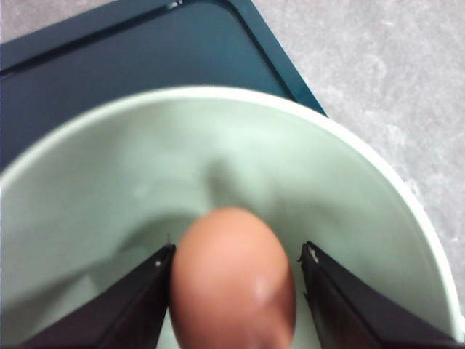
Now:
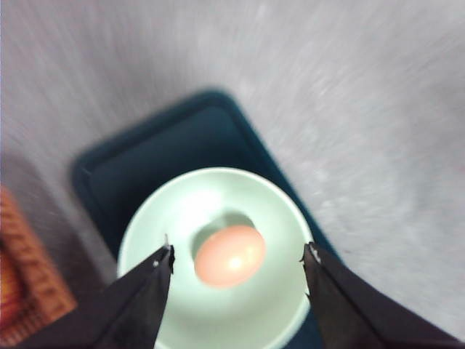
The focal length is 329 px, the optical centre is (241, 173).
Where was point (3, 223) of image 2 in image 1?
out of view
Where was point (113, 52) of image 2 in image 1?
out of view
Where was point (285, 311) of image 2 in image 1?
out of view
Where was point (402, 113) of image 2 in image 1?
out of view
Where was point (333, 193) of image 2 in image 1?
[416, 168]
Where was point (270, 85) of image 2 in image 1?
out of view
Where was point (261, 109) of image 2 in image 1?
[293, 16]
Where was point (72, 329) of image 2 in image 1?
on the gripper
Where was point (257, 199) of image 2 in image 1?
[294, 166]
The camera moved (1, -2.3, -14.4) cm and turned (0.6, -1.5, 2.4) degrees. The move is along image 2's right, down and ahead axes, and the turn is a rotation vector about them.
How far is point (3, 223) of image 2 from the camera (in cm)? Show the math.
Same point in image 1: out of view, so can't triangulate
Depth by eye: about 21.2 cm
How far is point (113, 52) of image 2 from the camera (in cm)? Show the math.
Same point in image 1: out of view, so can't triangulate
Depth by eye: about 32.4 cm
